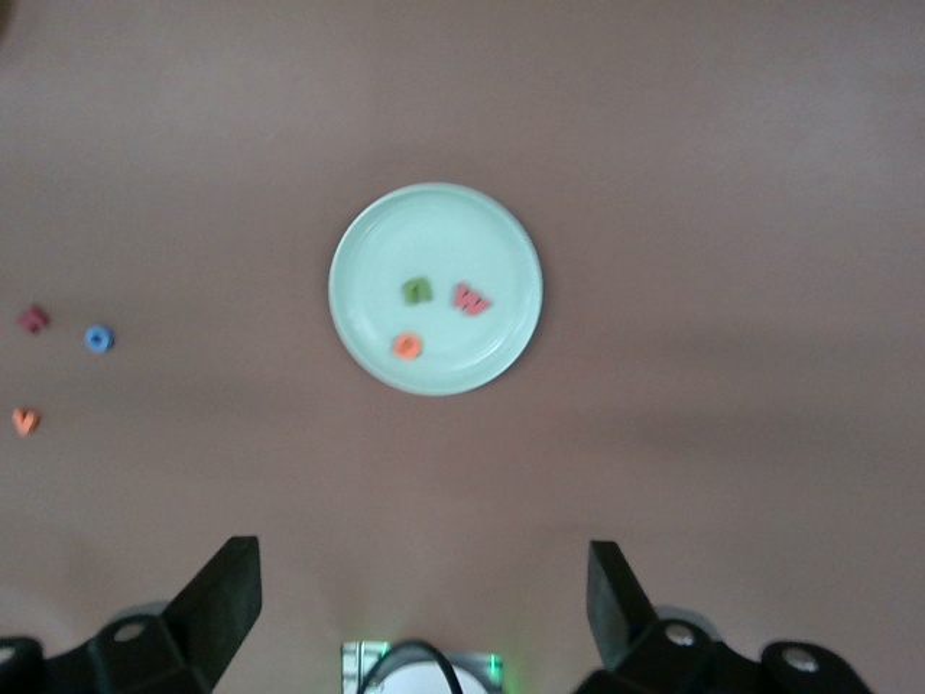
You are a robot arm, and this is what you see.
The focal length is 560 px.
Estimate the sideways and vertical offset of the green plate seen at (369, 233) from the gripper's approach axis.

left 3.0in, up 4.9in

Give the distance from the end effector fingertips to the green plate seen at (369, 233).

16.1in

